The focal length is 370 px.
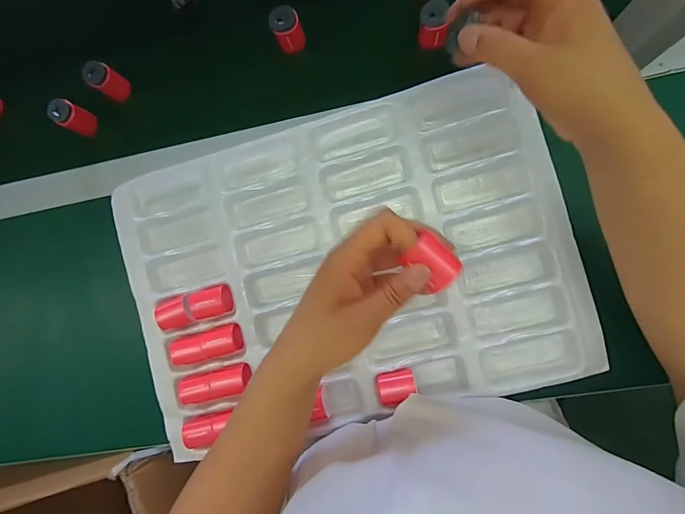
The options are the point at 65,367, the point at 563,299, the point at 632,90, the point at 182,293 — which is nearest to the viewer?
the point at 632,90

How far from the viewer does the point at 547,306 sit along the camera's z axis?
1.194 ft

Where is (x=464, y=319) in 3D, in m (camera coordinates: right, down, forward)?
(0.122, 0.062, 0.369)

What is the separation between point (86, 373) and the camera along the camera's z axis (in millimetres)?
571

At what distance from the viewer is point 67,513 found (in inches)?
21.85

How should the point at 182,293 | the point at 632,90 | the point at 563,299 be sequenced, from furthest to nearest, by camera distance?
1. the point at 182,293
2. the point at 563,299
3. the point at 632,90

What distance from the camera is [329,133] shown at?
0.392 m

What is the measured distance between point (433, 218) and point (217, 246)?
0.232 metres

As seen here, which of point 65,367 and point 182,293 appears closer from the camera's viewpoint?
point 182,293

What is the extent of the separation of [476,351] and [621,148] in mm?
211

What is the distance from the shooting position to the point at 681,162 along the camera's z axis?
0.787 ft

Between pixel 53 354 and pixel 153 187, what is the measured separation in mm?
321

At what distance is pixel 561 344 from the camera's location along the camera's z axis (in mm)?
365

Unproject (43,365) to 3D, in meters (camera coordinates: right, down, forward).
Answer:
(-0.423, 0.153, 0.524)

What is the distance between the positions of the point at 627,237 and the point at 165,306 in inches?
17.16

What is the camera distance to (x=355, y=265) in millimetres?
252

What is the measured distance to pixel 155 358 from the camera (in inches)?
16.02

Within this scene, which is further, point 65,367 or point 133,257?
point 65,367

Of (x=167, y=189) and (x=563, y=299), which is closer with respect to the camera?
(x=563, y=299)

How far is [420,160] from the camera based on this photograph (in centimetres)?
38.5

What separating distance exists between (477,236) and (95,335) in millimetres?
580

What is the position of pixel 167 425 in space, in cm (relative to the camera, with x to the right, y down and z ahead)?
(-19.1, 18.4, 40.5)

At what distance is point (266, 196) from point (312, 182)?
57 mm
